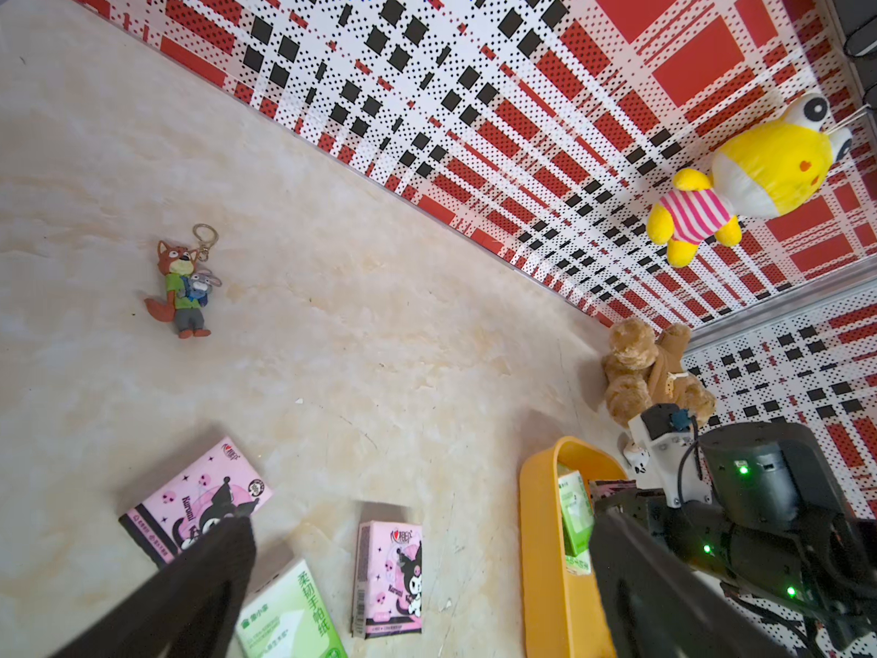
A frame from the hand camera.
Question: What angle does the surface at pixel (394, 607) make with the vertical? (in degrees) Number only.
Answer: 88

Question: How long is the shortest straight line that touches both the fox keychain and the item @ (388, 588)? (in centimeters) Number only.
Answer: 19.3

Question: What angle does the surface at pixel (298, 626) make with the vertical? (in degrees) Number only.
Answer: 86

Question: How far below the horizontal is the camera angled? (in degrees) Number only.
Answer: 42

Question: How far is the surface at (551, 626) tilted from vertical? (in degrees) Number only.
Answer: 8

